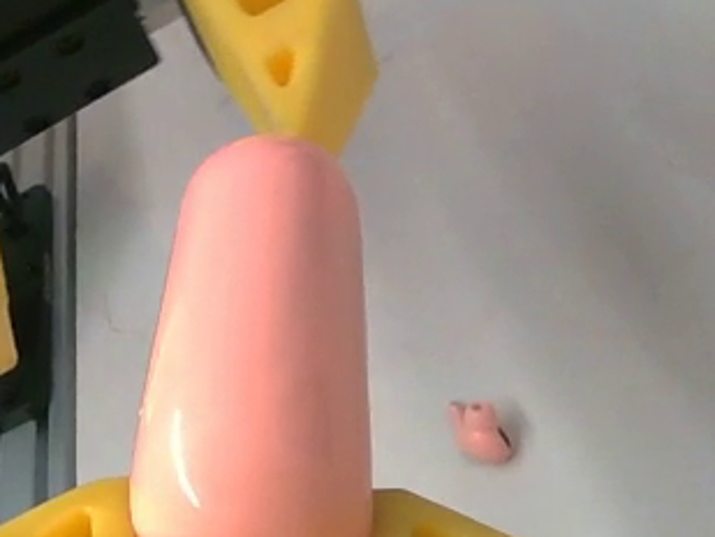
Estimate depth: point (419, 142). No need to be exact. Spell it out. forty-eight centimetres
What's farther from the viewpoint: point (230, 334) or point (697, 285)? point (697, 285)
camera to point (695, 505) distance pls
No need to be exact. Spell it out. thirty-one centimetres
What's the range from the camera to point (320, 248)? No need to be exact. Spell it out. nine centimetres
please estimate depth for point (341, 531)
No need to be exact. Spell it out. seven centimetres
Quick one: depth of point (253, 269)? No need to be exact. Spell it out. nine centimetres
